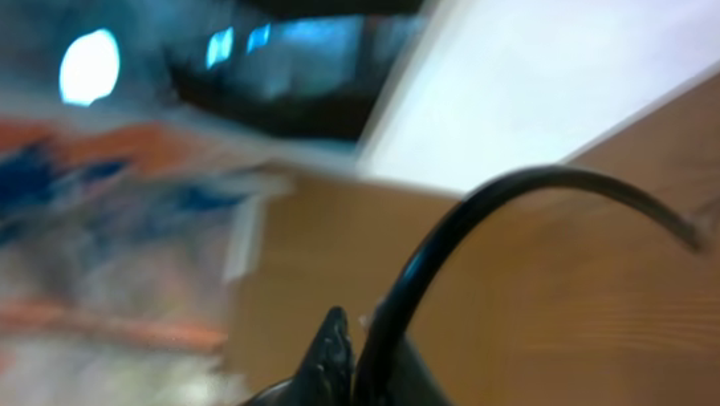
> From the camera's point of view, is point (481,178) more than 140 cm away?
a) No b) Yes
a) No
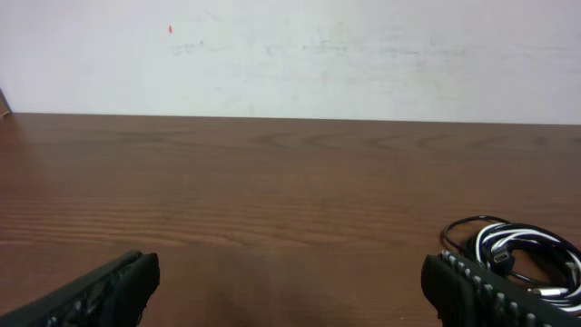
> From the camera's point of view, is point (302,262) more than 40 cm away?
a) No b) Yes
a) No
